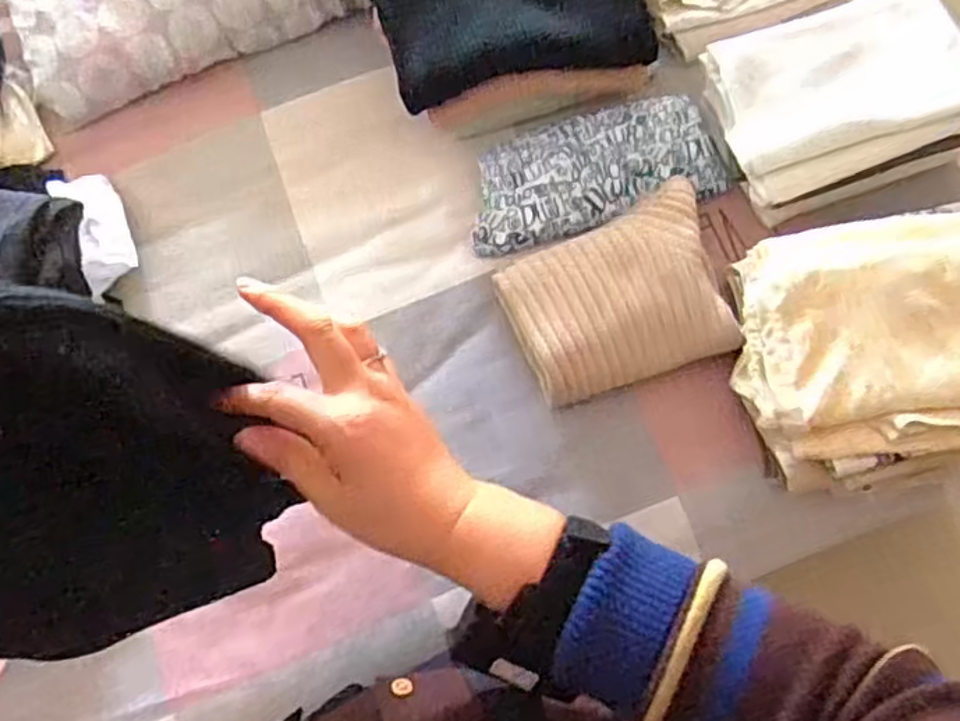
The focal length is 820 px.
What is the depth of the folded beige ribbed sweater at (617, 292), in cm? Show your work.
Opposite edges: (509, 325), (709, 258)
Physical size ~ 22.6 cm
Size in pixels = sqrt((709 - 509)**2 + (325 - 258)**2) = 211 px
Distance = focal length * physical size / size in pixels = 820 * 22.6 / 211 = 87.8 cm
